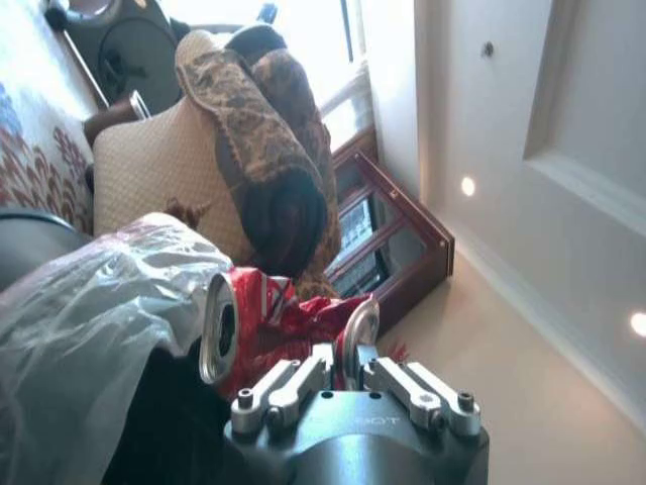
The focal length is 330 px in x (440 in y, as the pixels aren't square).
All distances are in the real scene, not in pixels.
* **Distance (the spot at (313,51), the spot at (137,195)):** 3.0 m
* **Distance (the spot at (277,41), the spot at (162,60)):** 1.1 m
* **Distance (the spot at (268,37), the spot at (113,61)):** 1.2 m
